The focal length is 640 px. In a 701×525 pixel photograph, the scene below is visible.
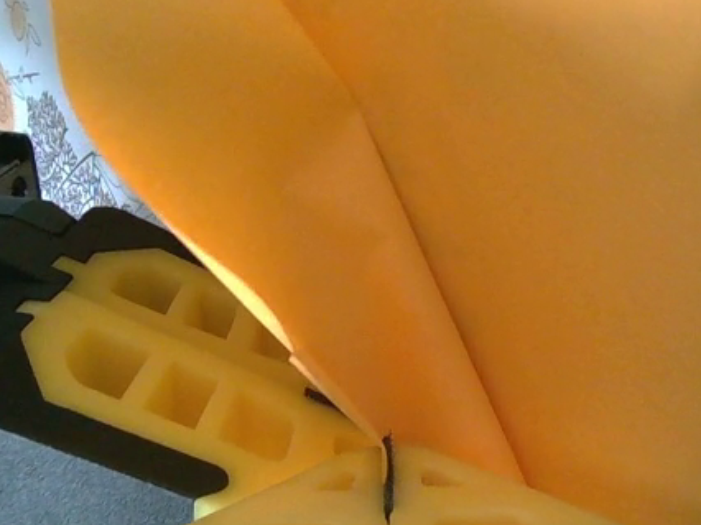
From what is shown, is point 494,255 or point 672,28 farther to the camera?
point 494,255

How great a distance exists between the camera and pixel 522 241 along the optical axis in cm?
8.7

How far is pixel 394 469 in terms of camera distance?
0.083 meters

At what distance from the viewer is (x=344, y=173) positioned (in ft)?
0.311

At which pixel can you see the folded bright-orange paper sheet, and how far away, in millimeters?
(540, 168), 83 millimeters

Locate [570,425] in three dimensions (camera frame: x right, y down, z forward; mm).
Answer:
(30, 22, 87)

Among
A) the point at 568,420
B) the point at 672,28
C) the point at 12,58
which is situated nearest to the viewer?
the point at 672,28

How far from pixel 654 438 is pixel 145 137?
7.5 cm

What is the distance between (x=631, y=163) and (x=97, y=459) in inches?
2.85

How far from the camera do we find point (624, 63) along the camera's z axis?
0.072m

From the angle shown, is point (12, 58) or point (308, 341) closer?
point (308, 341)

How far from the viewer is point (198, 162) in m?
0.086

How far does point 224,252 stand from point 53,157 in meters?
0.152

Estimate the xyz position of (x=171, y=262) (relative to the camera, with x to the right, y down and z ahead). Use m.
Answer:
(-0.031, 0.000, 0.115)

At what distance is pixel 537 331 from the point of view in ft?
0.291

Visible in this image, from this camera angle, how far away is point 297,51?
9.4 cm

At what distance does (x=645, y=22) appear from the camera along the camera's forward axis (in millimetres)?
69

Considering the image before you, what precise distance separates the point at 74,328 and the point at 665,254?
0.258ft
